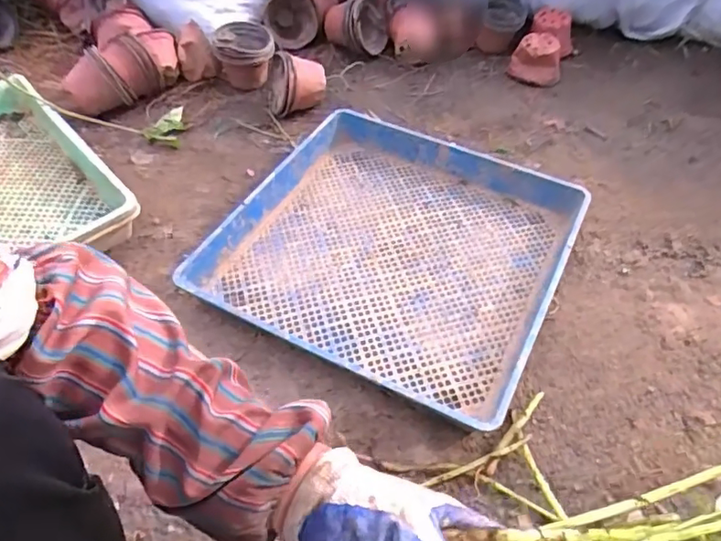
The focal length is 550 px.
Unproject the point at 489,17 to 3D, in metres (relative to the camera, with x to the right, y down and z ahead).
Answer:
(0.249, -0.490, 1.058)

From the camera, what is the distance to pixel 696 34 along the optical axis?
3.379 feet

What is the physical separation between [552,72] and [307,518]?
0.903 metres

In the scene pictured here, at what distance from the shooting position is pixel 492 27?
1.019 metres

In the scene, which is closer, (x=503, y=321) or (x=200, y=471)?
(x=200, y=471)

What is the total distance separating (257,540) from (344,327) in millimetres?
363

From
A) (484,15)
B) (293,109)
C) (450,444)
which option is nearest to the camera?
(450,444)

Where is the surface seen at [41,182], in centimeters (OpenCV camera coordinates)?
(-47.5, -13.2, 81.5)

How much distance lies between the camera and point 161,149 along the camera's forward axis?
91.5 centimetres

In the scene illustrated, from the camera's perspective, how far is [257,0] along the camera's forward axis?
1.090 meters

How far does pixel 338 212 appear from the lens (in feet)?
2.626

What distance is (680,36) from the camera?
1038 mm

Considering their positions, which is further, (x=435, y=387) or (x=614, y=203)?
(x=614, y=203)

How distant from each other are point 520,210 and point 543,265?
101 millimetres

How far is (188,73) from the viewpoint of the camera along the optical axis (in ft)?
3.285

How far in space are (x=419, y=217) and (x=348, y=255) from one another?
123 millimetres

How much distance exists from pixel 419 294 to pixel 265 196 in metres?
0.258

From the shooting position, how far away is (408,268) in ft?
2.410

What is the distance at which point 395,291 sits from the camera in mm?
711

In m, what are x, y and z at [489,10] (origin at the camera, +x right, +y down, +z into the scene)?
(0.247, -0.501, 1.052)

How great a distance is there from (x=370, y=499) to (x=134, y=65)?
0.913 metres

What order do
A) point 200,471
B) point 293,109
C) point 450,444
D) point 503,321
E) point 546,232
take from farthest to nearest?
point 293,109
point 546,232
point 503,321
point 450,444
point 200,471
